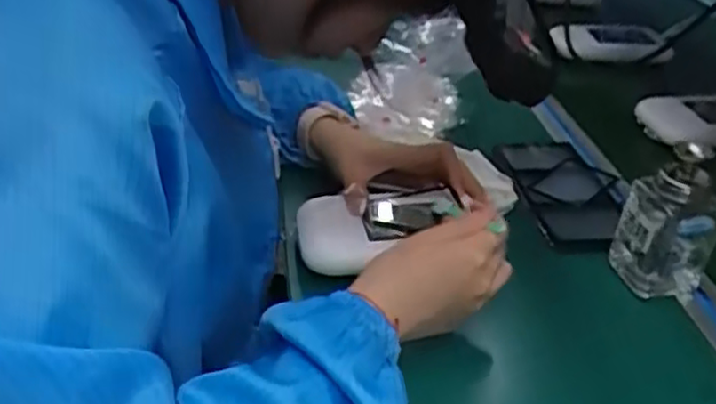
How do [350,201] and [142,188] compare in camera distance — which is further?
[350,201]

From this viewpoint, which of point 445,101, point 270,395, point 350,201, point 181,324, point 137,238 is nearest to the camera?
point 137,238

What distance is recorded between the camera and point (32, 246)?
11.47 inches

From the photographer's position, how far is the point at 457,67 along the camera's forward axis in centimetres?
110.0

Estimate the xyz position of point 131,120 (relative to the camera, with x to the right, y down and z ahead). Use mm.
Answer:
(-94, -34, 292)

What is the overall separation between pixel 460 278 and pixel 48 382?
25.8 cm

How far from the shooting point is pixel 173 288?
44.7 cm

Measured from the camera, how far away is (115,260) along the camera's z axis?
0.304m

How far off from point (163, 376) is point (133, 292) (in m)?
0.042

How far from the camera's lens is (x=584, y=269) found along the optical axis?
2.010ft

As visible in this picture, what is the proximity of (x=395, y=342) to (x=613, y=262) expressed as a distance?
0.841ft

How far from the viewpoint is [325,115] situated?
71.2 centimetres

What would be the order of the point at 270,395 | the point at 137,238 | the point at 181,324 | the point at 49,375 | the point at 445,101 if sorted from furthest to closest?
the point at 445,101 > the point at 181,324 > the point at 270,395 > the point at 137,238 > the point at 49,375

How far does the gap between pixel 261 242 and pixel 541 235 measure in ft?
0.825

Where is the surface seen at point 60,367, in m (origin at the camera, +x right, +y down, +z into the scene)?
(-0.119, 0.067, 0.281)

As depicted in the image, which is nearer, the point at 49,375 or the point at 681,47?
the point at 49,375

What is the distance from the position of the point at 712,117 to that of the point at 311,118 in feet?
1.609

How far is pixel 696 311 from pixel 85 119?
49.2 centimetres

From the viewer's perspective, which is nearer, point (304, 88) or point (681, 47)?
point (304, 88)

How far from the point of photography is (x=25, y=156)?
0.294 meters

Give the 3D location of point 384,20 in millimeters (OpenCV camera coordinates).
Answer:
(20, -138, 540)

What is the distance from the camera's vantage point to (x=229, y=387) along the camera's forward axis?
374 millimetres

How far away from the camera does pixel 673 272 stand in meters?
0.558
